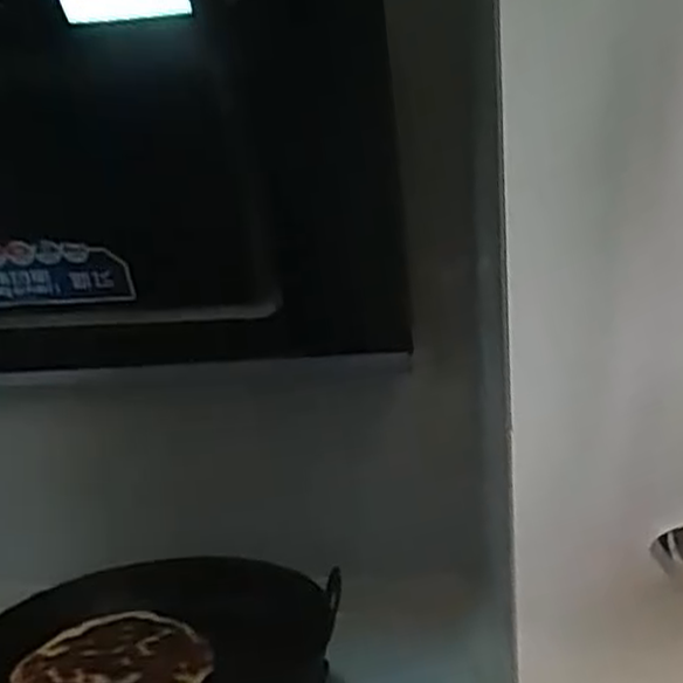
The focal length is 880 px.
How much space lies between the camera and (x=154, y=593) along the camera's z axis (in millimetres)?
937

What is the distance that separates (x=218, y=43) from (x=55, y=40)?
0.442ft

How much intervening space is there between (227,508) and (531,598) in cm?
67.9

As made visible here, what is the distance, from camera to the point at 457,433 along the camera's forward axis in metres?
1.042

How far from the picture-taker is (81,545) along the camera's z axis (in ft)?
3.720

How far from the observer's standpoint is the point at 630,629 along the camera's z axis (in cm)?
48.1

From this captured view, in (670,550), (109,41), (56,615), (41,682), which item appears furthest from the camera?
(56,615)

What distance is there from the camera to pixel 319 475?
42.98 inches

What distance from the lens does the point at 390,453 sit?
1.070 m

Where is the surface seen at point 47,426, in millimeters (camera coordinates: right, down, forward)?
(-334, 97, 1038)

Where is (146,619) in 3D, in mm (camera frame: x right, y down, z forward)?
(-198, 284, 920)

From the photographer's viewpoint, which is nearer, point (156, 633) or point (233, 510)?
point (156, 633)

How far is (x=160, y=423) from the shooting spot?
40.48 inches

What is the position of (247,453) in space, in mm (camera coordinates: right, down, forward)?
(-111, 134, 1068)

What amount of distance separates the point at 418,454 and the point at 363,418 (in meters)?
0.091

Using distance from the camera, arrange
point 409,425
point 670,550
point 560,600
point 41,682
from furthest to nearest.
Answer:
point 409,425, point 41,682, point 560,600, point 670,550

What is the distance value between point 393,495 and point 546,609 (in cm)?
62.0

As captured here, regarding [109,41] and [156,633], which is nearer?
[109,41]

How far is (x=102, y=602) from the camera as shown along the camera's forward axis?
0.933 m

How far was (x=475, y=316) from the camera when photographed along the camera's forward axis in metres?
0.907

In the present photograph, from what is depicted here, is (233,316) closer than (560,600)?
No

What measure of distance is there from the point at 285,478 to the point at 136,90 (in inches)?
20.71

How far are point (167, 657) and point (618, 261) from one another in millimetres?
603
